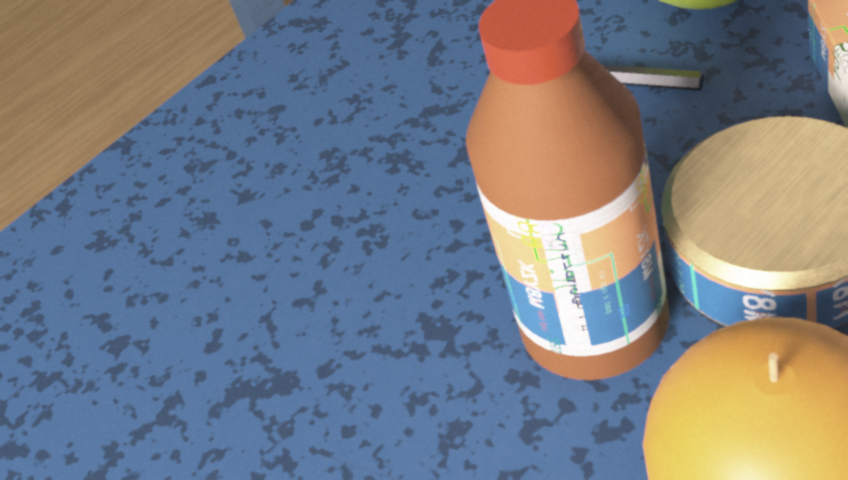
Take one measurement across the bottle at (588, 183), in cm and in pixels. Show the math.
True span: about 5.4 cm
Endpoints: (482, 200), (648, 174)
Span in the image = sqrt((648 - 482)^2 + (200 - 174)^2) = 168 px
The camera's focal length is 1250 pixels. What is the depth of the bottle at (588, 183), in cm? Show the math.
Depth = focal length * true span / span in the image = 1250 * 5.4 / 168 = 40.2 cm
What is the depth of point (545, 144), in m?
0.377
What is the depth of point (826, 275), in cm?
42.0
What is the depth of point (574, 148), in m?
0.378
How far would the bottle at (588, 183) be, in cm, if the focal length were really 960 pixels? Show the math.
Depth = focal length * true span / span in the image = 960 * 5.4 / 168 = 30.9 cm
